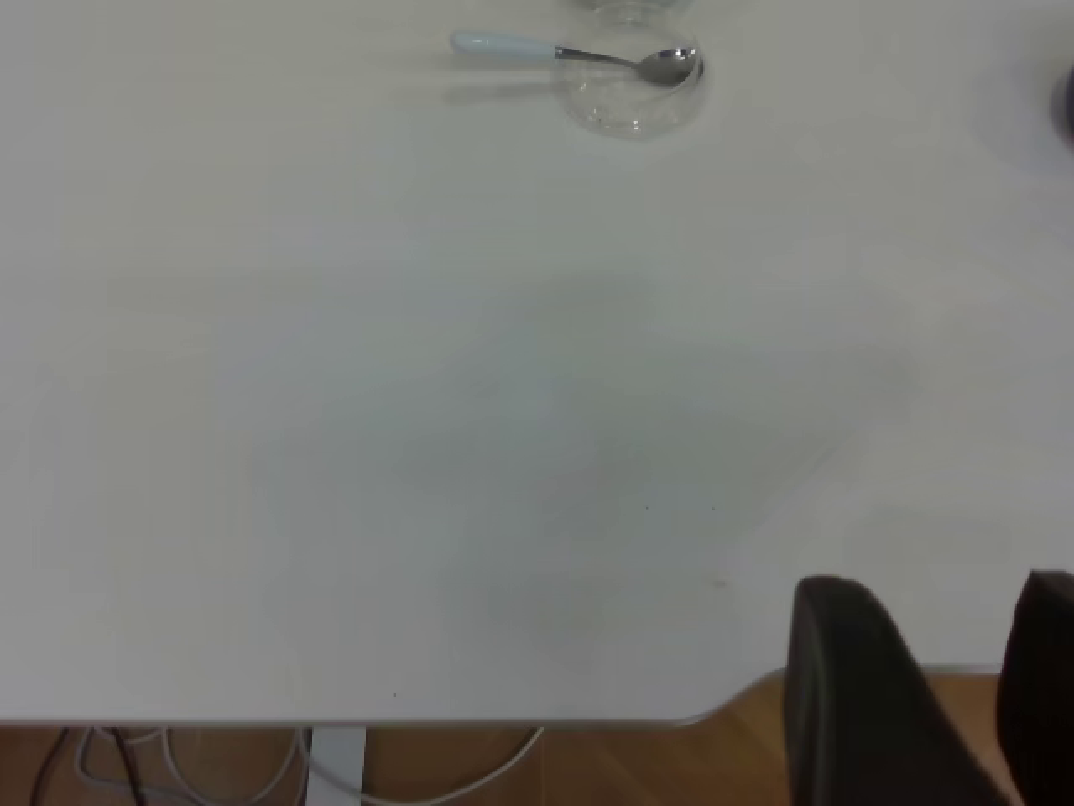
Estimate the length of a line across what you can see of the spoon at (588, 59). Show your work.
Real size: about 14.1 cm
Endpoints: (456, 50), (692, 67)
Apparent size = sqrt((692 - 456)^2 + (67 - 50)^2) = 237 px
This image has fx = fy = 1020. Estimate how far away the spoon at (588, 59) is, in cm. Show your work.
Distance from the camera = focal length * real size / apparent size = 1020 * 14.1 / 237 = 60.7 cm
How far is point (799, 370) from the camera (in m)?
0.535
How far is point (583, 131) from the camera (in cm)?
59.4
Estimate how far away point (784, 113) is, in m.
0.604
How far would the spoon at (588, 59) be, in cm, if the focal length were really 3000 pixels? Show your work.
Distance from the camera = focal length * real size / apparent size = 3000 * 14.1 / 237 = 178.5 cm
